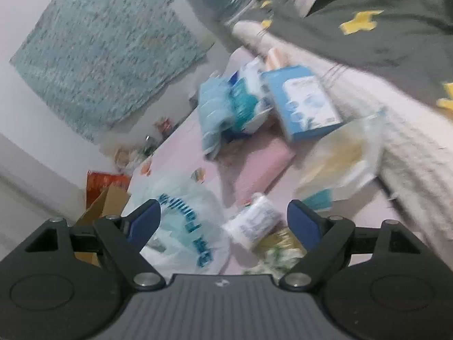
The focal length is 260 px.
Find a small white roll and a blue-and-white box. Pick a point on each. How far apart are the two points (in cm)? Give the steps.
Small white roll: at (253, 219), depth ≈ 25.9 cm
Blue-and-white box: at (304, 102), depth ≈ 27.1 cm
Difference across the image ≈ 13.9 cm
Depth difference = 27.1 − 25.9 = 1.2 cm
Straight-line distance = √(difference across the image² + depth difference²) = √(13.9² + 1.2²) = 14.0 cm
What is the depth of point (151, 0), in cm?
144.1
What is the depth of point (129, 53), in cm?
161.1
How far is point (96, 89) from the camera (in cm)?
168.8
